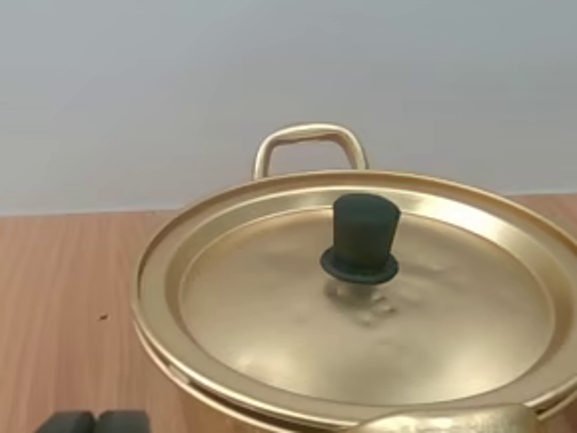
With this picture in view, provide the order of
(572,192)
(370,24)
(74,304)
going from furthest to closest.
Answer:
(572,192) > (370,24) > (74,304)

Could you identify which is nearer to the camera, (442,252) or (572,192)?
(442,252)

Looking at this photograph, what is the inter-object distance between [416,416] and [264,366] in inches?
2.22

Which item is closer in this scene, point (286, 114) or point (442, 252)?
point (442, 252)

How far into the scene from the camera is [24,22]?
1.418 ft

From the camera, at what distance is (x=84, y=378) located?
34.9 centimetres

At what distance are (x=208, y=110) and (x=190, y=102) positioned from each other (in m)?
0.012

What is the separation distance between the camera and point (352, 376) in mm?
245

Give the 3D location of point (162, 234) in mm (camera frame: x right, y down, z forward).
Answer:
(-52, 8, 314)

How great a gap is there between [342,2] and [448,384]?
26.9 centimetres

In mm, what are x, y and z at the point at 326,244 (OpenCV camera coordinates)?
(14, 11, 306)

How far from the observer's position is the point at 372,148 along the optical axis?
49.5cm

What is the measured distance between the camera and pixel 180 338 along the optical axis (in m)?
0.258

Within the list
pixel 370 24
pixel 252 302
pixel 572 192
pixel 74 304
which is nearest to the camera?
pixel 252 302

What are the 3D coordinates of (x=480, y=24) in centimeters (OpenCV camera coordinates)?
(10.7, -10.8, 46.6)

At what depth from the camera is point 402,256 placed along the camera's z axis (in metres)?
0.300

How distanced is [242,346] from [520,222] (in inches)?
5.34

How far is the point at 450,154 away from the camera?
1.650 ft

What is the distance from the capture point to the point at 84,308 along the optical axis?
399 mm

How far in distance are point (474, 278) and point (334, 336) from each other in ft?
0.211

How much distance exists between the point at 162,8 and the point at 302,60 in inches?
3.37

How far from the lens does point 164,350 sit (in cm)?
25.0

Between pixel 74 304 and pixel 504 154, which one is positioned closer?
pixel 74 304
